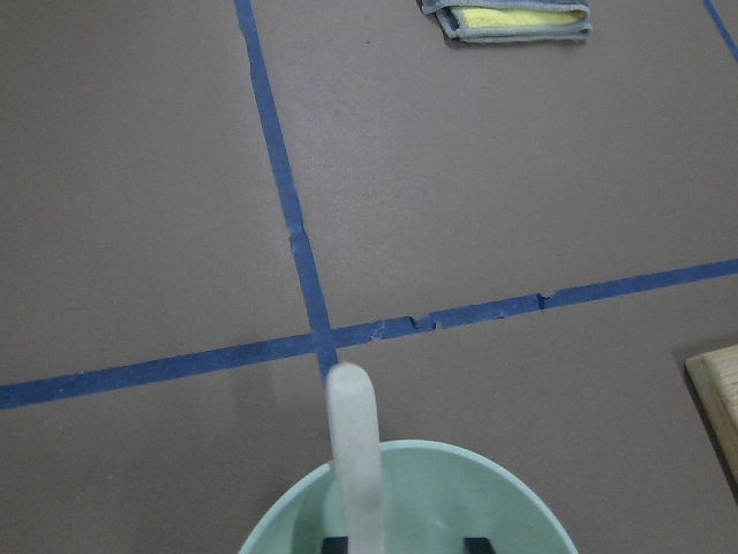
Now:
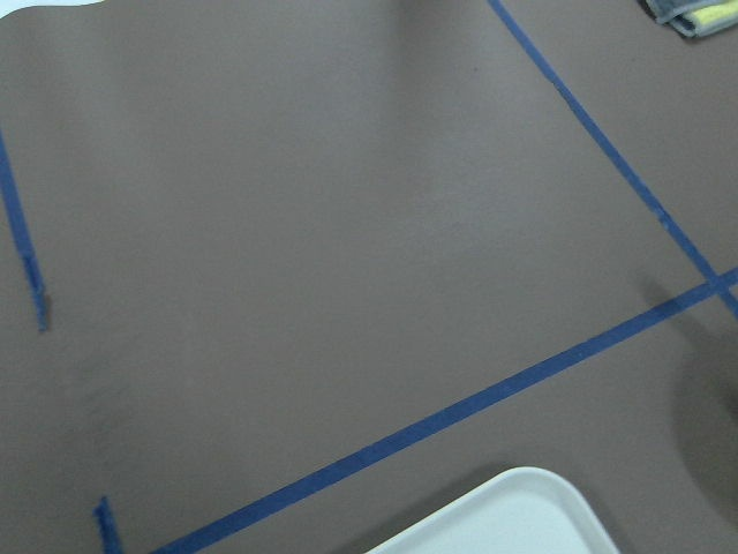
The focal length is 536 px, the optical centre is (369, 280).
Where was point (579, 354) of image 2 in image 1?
[65, 386]
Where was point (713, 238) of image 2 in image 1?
[350, 280]
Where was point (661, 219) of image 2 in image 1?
[293, 238]
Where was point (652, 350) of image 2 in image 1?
[178, 406]
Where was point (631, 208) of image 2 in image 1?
[260, 212]
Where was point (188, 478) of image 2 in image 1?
out of view
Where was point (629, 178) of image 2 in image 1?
[279, 175]
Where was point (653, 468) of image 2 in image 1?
out of view
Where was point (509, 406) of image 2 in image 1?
out of view
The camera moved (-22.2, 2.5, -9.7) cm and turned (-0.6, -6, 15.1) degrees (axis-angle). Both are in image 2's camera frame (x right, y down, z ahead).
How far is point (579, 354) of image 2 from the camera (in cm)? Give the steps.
Match in image 1: (65, 386)
Lens distortion: small
Without the rotation = (65, 386) rotated by (0.6, 6, -15.1) degrees = (170, 440)
Disparity in x = 170 − 579 = -409 px
Pixels from centre = 170 − 369 = -199 px
Depth = (focal length × move right − pixels from centre × move ahead) ÷ disparity = (536 × (-22.2) − (-199) × (-9.7)) ÷ (-409) = (-11899.2 − 1930.3) ÷ (-409) = -13829.5 ÷ (-409) = 33.8 cm
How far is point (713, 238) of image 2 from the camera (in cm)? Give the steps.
Match in image 1: (350, 280)
Lens distortion: small
Without the rotation = (350, 280) rotated by (0.6, 6, -15.1) degrees = (405, 272)
Disparity in x = 405 − 713 = -308 px
Pixels from centre = 405 − 369 = 36 px
Depth = (focal length × move right − pixels from centre × move ahead) ÷ disparity = (536 × (-22.2) − 36 × (-9.7)) ÷ (-308) = (-11899.2 − (-349.2)) ÷ (-308) = -11550 ÷ (-308) = 37.5 cm
